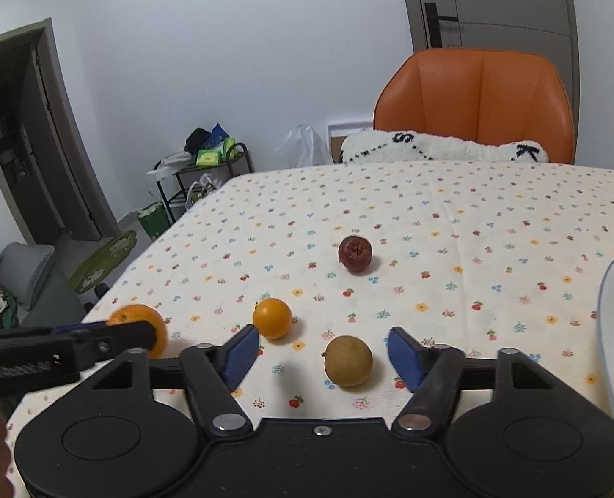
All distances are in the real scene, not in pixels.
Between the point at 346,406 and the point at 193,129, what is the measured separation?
2.00m

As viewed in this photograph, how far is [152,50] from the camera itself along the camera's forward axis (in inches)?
60.48

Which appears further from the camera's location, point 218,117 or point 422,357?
point 218,117

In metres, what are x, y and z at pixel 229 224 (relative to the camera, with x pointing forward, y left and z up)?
(0.341, 0.085, 0.027)

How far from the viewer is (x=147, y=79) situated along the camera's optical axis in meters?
1.67

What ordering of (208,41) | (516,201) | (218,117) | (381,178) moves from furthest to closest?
(218,117) → (208,41) → (381,178) → (516,201)

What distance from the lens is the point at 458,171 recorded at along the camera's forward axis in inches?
13.41

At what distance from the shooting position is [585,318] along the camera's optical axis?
0.448 feet

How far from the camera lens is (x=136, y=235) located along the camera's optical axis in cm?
220.0

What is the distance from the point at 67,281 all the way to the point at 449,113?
5.386 feet

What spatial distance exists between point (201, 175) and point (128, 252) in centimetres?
82.0

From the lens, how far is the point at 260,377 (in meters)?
0.17

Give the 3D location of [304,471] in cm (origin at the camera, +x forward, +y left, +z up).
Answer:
(4.3, 0.1, -3.7)

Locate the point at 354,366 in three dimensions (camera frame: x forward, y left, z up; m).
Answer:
(0.145, -0.023, -0.057)

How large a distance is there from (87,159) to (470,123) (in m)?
2.58

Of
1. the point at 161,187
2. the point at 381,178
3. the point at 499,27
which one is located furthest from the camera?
the point at 161,187

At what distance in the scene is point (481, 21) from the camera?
999 mm

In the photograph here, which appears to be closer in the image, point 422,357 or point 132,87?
point 422,357

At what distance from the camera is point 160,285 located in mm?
270

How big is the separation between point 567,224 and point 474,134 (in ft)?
1.60

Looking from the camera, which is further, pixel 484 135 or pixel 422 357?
pixel 484 135

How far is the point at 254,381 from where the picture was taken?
0.17m

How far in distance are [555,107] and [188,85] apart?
72.84 inches
